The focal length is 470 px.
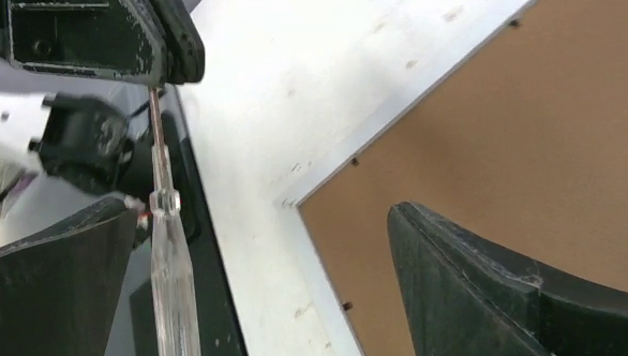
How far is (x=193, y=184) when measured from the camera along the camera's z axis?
50.0cm

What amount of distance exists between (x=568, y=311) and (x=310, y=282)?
0.277 meters

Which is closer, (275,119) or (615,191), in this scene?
(615,191)

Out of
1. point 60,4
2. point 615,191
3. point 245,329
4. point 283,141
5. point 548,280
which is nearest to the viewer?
point 548,280

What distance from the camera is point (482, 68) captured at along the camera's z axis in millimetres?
313

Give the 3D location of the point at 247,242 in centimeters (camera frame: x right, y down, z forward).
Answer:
(-6.2, 5.8, 42.2)

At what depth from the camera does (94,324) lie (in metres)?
0.114

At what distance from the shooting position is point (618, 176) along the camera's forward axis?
24.7 centimetres

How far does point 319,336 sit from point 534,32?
24.9cm

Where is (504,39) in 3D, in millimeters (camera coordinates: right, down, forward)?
(123, -91, 310)

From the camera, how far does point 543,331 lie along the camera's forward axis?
2.86 inches

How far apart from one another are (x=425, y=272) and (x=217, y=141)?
0.411 metres

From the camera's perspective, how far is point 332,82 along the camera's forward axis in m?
0.422

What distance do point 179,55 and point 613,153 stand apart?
22.7 cm

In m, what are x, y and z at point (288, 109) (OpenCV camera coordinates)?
(-0.025, -0.066, 0.446)

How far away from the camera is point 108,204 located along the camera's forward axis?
12.9 cm

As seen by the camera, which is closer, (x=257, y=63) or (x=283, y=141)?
(x=283, y=141)

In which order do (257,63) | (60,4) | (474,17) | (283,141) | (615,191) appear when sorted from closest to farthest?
1. (60,4)
2. (615,191)
3. (474,17)
4. (283,141)
5. (257,63)

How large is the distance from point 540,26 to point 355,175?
15.3 cm

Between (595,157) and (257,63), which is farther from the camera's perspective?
(257,63)

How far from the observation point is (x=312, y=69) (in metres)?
0.445

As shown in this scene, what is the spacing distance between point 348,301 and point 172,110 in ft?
1.237

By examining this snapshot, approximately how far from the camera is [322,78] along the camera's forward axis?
1.416ft
